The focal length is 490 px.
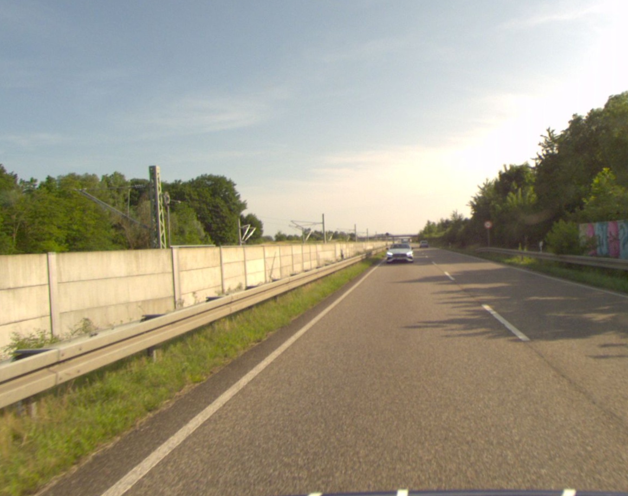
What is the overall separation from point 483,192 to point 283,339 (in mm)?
59699

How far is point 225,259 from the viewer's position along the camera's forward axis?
109ft

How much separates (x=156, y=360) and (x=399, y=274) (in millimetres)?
17694

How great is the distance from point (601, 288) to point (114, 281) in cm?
1674

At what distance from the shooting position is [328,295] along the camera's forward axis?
48.2 feet

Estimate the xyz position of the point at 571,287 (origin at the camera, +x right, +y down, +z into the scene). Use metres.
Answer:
(7.48, 1.15, 13.06)

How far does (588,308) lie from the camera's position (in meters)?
9.25

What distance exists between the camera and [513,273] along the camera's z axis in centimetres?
1870

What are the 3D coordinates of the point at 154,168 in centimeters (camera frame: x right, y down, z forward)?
(-714, -378, 2519)

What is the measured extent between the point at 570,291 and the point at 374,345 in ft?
24.1

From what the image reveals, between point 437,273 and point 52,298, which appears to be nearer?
point 52,298

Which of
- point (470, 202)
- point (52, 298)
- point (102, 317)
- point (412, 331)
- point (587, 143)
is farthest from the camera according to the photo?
point (470, 202)

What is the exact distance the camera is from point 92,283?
19.2 m

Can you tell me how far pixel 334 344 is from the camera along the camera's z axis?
8.18 m

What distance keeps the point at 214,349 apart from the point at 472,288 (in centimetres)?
909

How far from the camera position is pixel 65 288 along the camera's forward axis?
1841 cm

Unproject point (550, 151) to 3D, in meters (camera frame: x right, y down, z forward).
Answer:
(19.03, -7.67, 36.34)

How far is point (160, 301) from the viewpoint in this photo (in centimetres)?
2145

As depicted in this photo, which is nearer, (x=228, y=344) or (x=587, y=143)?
(x=228, y=344)

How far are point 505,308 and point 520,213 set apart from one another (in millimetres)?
34529

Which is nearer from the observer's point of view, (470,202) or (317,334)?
(317,334)

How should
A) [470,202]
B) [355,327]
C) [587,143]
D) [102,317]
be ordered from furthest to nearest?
[470,202]
[587,143]
[102,317]
[355,327]

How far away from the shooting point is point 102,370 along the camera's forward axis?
5159mm
